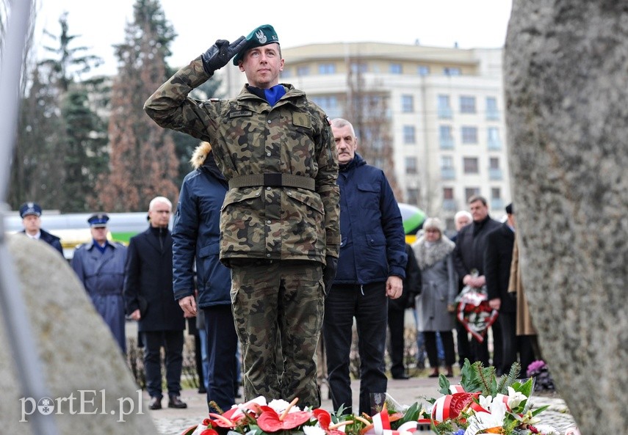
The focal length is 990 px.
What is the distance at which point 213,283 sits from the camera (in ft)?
22.3

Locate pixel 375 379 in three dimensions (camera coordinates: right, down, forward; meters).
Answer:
(0.41, 1.09, 6.65)

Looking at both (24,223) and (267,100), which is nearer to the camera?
(267,100)

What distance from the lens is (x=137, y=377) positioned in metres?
12.5

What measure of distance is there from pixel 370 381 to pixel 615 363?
428 centimetres

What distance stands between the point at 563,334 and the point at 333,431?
1.65 metres

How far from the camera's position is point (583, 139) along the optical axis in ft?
8.12

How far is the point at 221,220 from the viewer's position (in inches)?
204

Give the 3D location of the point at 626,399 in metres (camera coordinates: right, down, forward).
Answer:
(0.77, 0.45, 2.44)

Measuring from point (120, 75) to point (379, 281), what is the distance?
45.2m

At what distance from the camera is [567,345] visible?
100 inches

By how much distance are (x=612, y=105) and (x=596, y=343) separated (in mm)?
594

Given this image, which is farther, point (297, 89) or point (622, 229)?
point (297, 89)

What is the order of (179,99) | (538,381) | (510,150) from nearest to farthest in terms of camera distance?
(510,150)
(179,99)
(538,381)

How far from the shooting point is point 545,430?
16.0 ft

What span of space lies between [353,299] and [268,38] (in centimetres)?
217

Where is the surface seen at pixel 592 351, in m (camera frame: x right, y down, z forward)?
(0.70, 0.34, 2.49)

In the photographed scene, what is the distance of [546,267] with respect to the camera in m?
2.58

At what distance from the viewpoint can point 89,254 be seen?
1160cm

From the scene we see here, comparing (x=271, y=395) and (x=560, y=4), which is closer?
(x=560, y=4)

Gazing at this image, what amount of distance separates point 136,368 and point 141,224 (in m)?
17.0

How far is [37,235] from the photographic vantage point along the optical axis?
457 inches

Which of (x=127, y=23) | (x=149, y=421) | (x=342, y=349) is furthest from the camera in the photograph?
(x=127, y=23)
